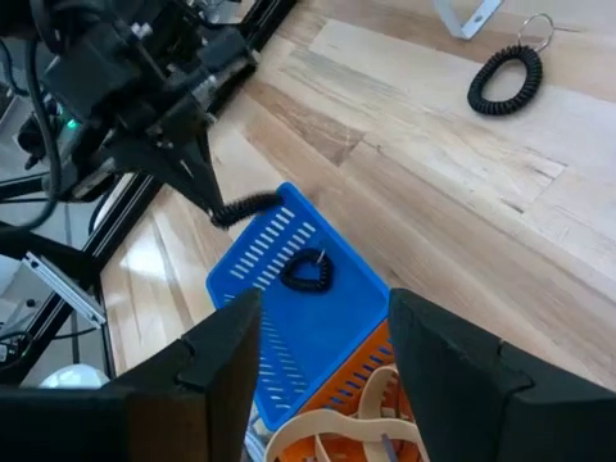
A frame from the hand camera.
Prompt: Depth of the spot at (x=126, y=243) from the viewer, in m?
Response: 0.63 meters

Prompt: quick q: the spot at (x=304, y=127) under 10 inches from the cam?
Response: no

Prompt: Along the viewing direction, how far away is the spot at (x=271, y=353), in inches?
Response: 12 inches

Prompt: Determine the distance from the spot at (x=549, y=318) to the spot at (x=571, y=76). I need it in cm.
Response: 16 centimeters

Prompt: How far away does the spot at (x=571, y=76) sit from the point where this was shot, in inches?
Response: 11 inches

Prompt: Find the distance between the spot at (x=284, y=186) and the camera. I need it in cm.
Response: 34 centimeters

